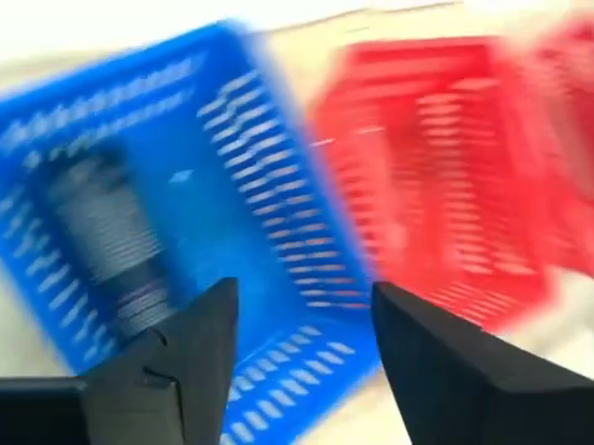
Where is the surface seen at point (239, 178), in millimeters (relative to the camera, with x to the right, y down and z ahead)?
(-30, -22, 204)

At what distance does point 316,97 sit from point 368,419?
0.19 metres

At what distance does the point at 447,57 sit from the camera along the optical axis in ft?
0.75

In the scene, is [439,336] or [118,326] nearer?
[439,336]

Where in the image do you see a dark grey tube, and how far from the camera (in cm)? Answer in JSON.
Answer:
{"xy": [111, 247], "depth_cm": 16.5}

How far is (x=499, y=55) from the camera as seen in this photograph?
23.4 cm

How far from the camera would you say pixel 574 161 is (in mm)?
332

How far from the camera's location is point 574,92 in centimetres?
31.4

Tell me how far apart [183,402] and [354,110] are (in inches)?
8.43

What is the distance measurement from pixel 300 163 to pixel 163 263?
7.9cm

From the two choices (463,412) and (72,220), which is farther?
(72,220)

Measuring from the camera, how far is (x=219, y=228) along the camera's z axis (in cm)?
20.3

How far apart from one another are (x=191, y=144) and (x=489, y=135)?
17.4cm

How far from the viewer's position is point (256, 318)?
0.682ft

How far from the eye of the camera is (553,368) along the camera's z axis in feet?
0.21

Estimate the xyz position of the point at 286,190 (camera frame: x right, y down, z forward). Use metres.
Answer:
(-0.005, -0.014, 0.184)

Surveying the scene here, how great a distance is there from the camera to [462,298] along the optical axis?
24.4cm

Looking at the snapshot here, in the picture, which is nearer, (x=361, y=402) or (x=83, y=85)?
(x=83, y=85)
